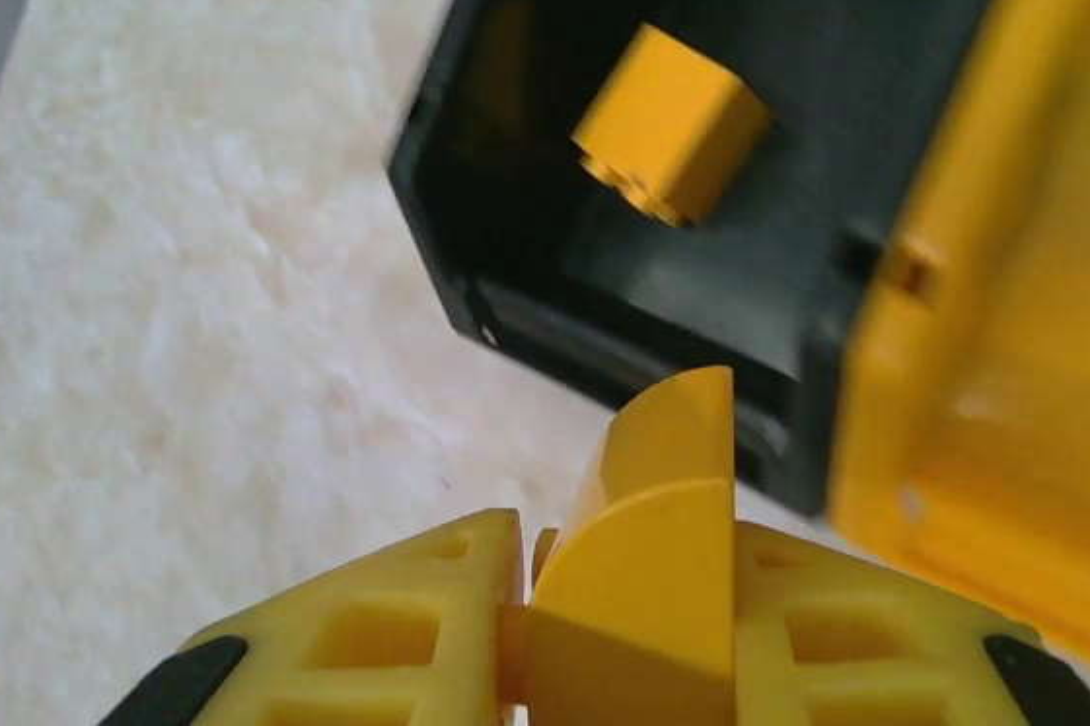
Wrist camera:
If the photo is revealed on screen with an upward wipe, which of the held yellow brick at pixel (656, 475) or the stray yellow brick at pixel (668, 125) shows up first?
The held yellow brick
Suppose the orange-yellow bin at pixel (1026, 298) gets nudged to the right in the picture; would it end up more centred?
No
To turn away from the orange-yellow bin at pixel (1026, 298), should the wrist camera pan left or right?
Left
